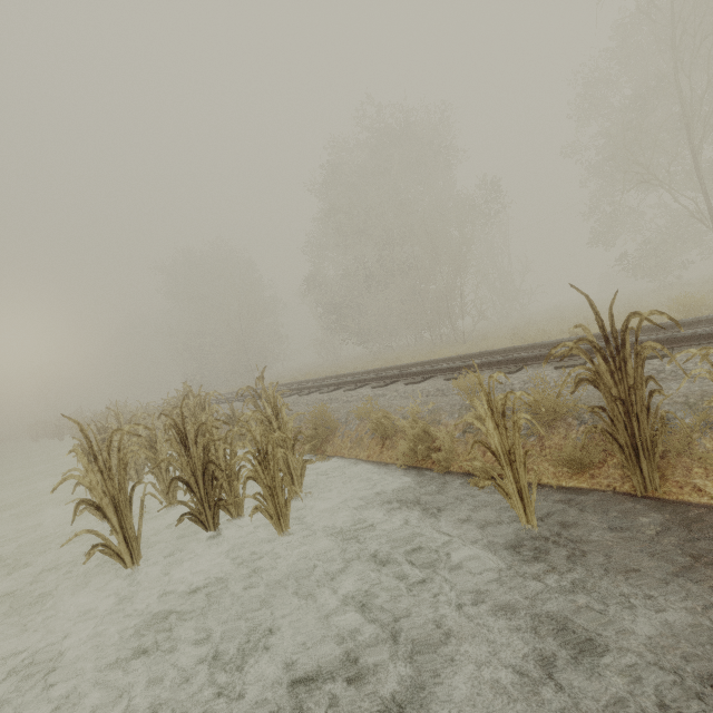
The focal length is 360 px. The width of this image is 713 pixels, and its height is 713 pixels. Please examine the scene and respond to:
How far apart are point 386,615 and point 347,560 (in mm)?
835

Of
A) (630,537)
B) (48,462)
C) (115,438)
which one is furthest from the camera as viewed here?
(48,462)

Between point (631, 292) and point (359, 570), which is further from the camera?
point (631, 292)

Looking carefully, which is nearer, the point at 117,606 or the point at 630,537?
the point at 630,537

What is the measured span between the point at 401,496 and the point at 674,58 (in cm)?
1675

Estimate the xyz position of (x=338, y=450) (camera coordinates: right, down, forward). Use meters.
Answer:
(-0.33, 1.68, 6.36)

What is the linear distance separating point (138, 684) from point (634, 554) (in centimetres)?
369

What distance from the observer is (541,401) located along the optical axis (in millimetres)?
3850

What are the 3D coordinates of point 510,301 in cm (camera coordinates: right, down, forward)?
(1304, -466, 3012)

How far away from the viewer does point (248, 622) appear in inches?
115

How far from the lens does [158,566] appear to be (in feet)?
14.0

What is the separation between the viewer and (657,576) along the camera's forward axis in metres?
2.31

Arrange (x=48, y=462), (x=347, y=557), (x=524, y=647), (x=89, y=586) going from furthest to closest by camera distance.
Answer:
(x=48, y=462) → (x=89, y=586) → (x=347, y=557) → (x=524, y=647)

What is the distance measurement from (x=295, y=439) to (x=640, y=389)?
156 inches

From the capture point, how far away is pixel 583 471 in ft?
11.7

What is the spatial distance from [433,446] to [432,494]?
947 mm

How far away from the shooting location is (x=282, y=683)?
7.57 feet

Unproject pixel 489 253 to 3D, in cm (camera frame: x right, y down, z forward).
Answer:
(1074, -832, 2877)

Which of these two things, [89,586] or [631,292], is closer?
[89,586]

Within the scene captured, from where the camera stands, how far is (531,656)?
2049 mm

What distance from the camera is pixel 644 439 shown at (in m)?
2.99

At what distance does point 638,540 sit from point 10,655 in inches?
217
